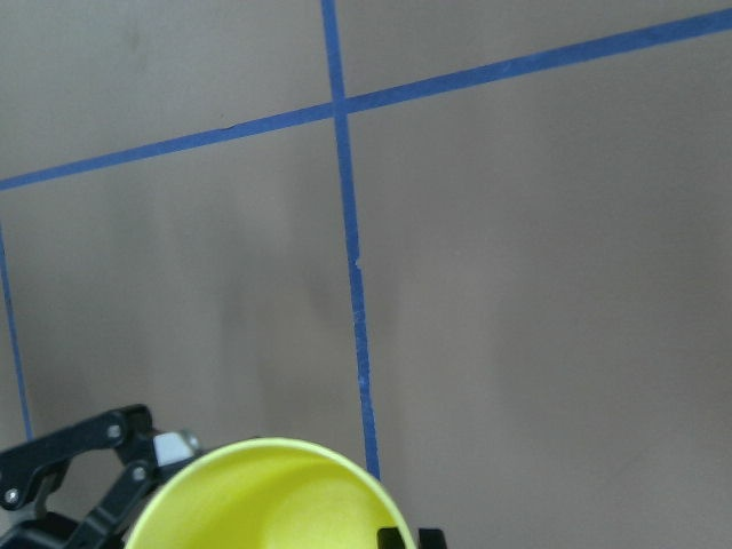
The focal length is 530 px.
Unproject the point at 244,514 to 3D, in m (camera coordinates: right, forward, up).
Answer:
(-0.047, 0.204, -0.094)

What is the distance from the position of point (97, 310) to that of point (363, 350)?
0.270 m

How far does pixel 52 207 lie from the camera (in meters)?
0.493

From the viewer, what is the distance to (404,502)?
1.206 ft

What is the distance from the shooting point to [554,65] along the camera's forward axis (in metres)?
0.295

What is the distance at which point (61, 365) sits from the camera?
516mm

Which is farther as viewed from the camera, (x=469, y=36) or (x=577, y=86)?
(x=469, y=36)

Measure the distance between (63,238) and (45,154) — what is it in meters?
0.079

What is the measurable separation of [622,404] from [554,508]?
0.080m

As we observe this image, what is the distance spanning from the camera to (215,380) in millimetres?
430

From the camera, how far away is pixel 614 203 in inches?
11.40

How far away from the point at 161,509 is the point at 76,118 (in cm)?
39.9

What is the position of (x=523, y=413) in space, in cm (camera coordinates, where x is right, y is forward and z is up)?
(9.7, 32.5, -8.7)

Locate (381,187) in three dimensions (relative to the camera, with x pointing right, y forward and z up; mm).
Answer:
(10, 347, 56)

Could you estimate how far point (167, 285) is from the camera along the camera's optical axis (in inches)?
17.34

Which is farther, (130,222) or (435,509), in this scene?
(130,222)

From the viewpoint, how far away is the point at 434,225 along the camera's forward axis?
33.5 centimetres

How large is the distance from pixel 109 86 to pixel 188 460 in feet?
1.132

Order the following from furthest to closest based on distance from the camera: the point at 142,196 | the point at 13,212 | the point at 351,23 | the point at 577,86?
the point at 13,212, the point at 142,196, the point at 351,23, the point at 577,86

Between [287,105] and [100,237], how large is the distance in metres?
0.224

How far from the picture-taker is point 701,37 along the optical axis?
264mm

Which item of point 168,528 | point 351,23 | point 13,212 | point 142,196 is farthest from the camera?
point 13,212

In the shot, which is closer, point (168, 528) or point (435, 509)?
point (168, 528)
